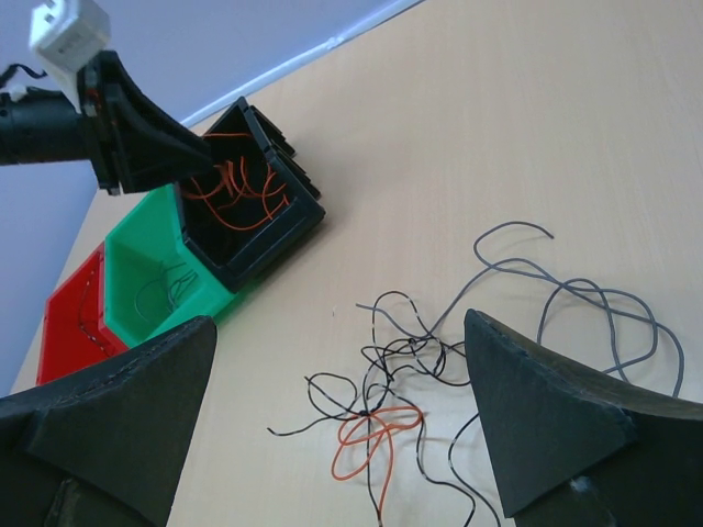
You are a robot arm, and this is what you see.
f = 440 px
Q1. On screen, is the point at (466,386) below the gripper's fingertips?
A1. yes

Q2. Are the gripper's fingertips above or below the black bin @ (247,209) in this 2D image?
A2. below

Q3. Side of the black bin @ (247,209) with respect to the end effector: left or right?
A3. left

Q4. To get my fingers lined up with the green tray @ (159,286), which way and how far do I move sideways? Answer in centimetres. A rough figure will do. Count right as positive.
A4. -22

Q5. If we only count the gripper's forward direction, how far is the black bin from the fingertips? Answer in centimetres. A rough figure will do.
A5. 29

